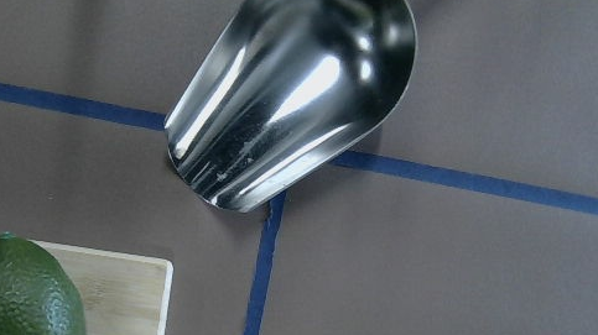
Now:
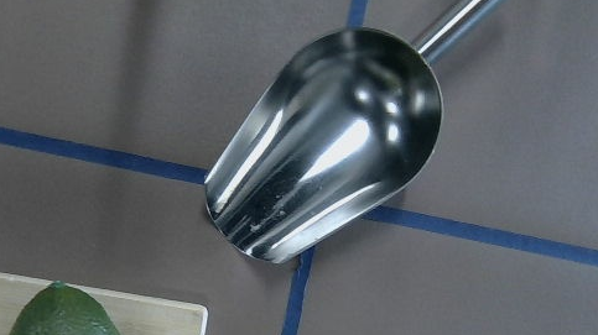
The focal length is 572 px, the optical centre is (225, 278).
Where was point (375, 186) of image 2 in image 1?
[347, 127]
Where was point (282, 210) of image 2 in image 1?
[249, 157]
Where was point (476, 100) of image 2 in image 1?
[454, 37]
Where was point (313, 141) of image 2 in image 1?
[280, 81]
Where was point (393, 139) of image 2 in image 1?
[365, 77]
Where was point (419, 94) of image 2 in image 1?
[392, 27]
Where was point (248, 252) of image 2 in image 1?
[213, 202]
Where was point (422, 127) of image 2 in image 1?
[396, 62]
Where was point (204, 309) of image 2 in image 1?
[169, 263]
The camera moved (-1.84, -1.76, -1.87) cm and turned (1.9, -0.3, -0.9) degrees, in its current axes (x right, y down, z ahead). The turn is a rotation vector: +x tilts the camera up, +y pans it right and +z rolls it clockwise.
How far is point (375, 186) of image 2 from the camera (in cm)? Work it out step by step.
Same point in image 1: (347, 127)
Lens distortion: small
Corrected for the turn = (347, 127) rotated by (-1.9, 0.3, 0.9) degrees = (351, 149)
Disparity in y = 149 - 186 = -37 px
Pixels from centre = 149 - 278 = -129 px
Depth = (focal length · move down - pixels from centre · move ahead) / disparity = (572 · (-1.76) - (-129) · (-1.87)) / (-37) = (-1006.72 - 241.23) / (-37) = -1247.95 / (-37) = 33.7 cm
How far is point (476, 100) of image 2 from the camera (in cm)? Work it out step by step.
Same point in image 1: (454, 37)
Lens distortion: small
Corrected for the turn = (454, 37) rotated by (-1.9, 0.3, 0.9) degrees = (458, 62)
Disparity in y = 62 - 100 = -38 px
Pixels from centre = 62 - 278 = -216 px
Depth = (focal length · move down - pixels from centre · move ahead) / disparity = (572 · (-1.76) - (-216) · (-1.87)) / (-38) = (-1006.72 - 403.92) / (-38) = -1410.64 / (-38) = 37.1 cm
